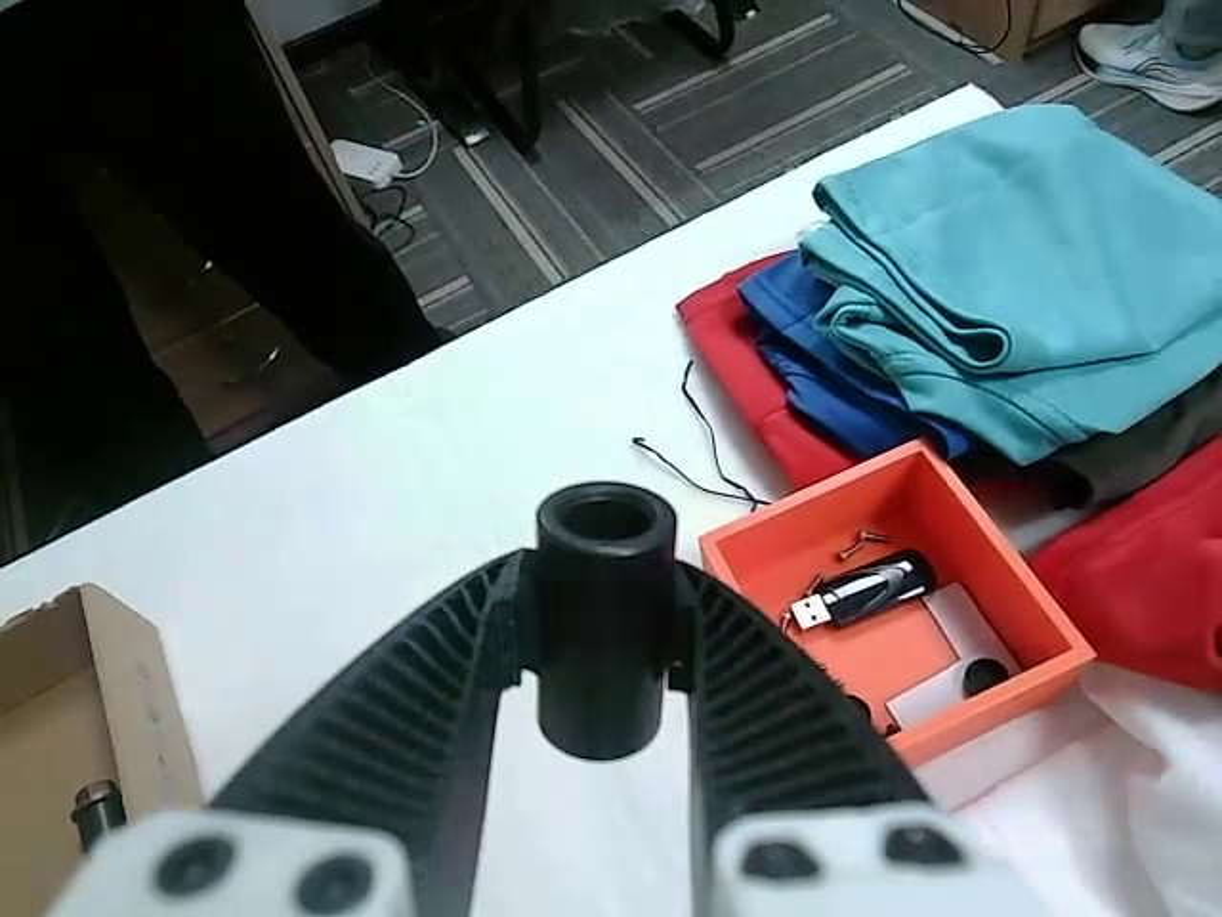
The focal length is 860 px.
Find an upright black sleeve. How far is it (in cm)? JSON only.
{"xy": [606, 640], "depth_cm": 12.8}
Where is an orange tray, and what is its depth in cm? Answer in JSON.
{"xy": [976, 549], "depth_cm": 32.4}
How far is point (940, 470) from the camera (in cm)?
32.8
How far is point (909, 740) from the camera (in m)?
0.28
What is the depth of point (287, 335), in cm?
129.6
